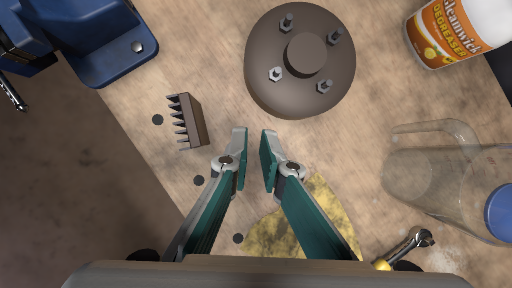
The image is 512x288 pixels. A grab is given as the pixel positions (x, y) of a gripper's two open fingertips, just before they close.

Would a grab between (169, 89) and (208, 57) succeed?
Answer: No

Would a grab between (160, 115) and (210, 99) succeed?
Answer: Yes

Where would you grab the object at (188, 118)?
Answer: [[171, 126], [208, 119]]

